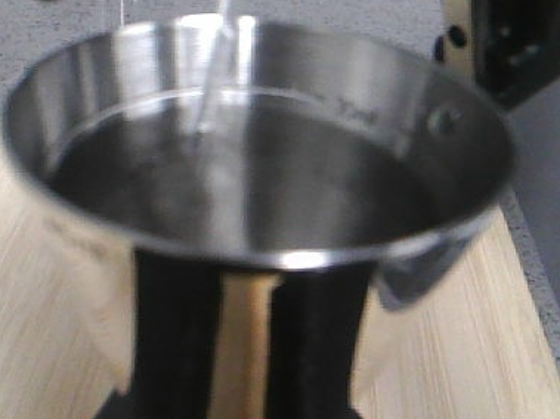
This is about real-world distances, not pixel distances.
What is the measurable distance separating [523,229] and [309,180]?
0.217 m

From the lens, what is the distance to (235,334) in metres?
0.066

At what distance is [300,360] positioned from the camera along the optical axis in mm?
70

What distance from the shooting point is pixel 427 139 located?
11.6 centimetres

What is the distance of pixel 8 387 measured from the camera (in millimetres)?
200

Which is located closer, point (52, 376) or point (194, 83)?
point (194, 83)

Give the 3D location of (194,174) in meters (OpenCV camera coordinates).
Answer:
(-0.015, -0.006, 0.123)

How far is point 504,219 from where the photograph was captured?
304 mm

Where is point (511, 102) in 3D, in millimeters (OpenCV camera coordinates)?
(43, -20, 139)

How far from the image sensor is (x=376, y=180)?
0.121 m

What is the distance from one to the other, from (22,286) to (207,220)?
5.19 inches

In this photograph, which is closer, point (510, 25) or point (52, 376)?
point (510, 25)

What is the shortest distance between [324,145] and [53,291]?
13.9 centimetres

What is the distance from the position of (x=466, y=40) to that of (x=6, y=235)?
0.176m

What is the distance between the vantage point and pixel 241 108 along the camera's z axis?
4.99 inches

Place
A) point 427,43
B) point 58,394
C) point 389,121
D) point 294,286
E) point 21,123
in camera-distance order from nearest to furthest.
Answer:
point 294,286, point 21,123, point 389,121, point 58,394, point 427,43

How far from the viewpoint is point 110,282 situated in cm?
6.9

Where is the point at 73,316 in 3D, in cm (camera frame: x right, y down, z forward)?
(-6.5, 3.3, 22.4)

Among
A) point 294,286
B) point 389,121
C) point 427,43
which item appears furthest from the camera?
point 427,43

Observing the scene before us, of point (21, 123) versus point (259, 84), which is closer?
point (21, 123)

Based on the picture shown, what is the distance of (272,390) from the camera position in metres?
0.072

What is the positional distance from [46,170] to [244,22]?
46 millimetres
